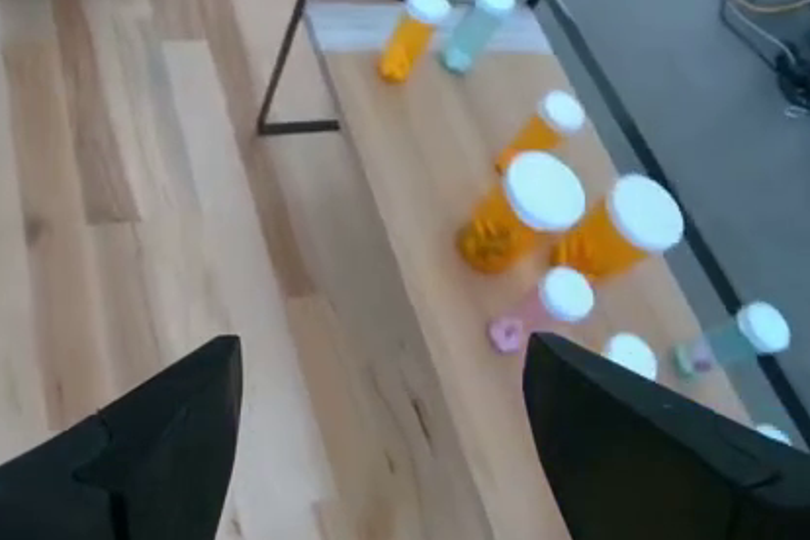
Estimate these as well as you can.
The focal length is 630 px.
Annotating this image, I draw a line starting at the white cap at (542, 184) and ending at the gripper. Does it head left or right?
left
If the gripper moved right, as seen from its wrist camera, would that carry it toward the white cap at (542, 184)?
yes
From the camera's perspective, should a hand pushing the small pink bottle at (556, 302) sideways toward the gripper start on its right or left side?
right
